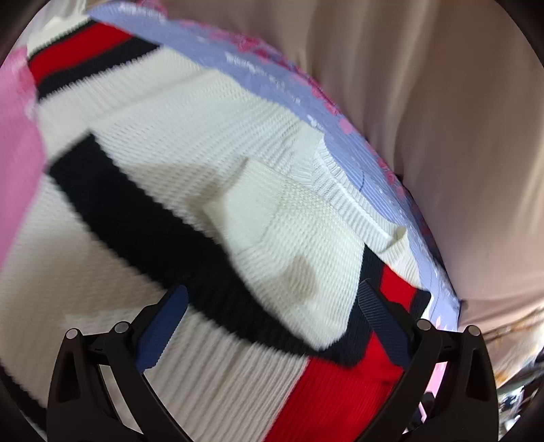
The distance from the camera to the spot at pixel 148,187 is 12.0 cm.
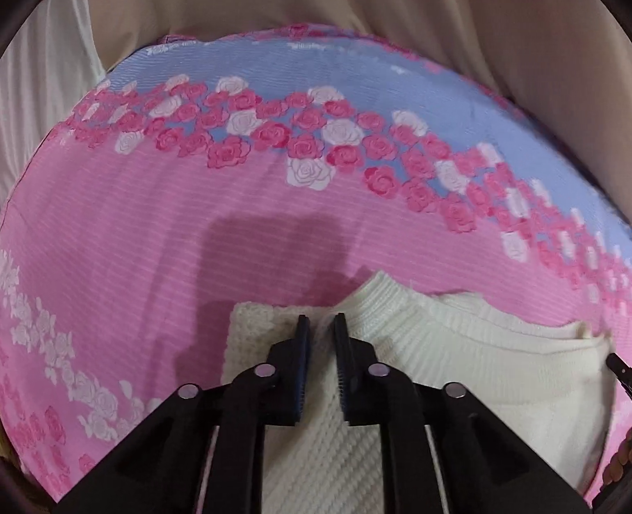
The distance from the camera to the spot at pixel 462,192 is 18.7 cm.
